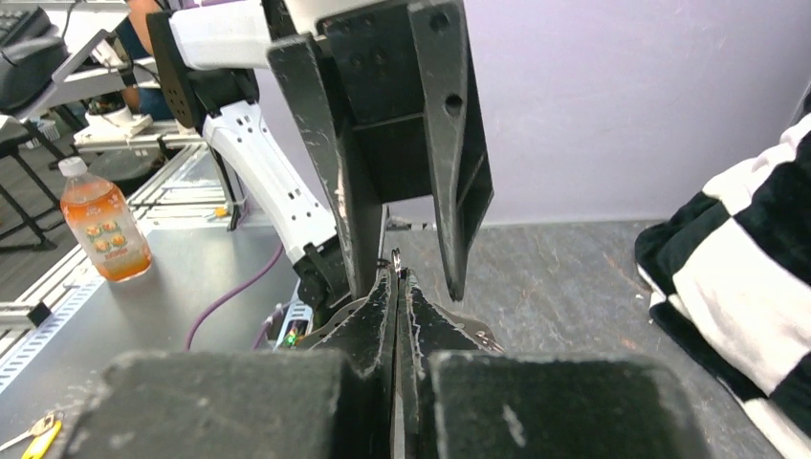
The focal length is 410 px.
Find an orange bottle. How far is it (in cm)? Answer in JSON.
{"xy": [97, 212], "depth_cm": 61.1}
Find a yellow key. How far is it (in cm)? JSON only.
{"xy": [46, 435], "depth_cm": 46.7}
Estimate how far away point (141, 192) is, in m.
0.95
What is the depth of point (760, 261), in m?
0.44
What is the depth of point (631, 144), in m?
0.74
